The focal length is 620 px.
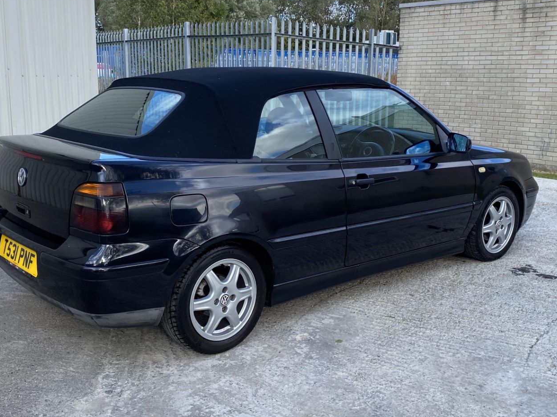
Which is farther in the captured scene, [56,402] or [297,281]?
[297,281]

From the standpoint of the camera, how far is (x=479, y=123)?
12276 mm

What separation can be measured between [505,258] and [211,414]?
3483 mm

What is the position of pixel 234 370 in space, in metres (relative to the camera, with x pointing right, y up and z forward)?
(-0.23, -0.86, 3.25)

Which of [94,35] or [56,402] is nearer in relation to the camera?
[56,402]

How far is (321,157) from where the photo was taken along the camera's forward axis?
377cm

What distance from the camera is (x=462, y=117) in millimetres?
12491

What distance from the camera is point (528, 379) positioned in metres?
3.29

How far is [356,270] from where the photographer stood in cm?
404

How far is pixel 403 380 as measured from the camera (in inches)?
127

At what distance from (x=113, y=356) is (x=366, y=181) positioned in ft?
6.14

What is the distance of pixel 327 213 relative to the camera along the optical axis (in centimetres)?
374

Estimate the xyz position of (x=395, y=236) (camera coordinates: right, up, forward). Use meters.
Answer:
(0.79, -0.19, 4.22)

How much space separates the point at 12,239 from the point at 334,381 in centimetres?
192

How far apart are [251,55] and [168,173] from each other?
28.8 ft

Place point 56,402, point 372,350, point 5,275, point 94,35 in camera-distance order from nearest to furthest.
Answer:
point 56,402 < point 372,350 < point 5,275 < point 94,35

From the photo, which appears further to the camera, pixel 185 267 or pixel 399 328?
pixel 399 328

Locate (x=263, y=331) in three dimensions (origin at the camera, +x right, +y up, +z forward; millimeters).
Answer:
(-95, -755, 3767)

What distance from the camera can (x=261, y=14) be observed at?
41143 mm

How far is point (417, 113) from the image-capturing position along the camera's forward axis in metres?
4.61

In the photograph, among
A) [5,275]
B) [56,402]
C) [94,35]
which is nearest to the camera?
[56,402]

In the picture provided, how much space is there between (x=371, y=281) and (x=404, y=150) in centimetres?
104

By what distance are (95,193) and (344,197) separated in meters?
1.57
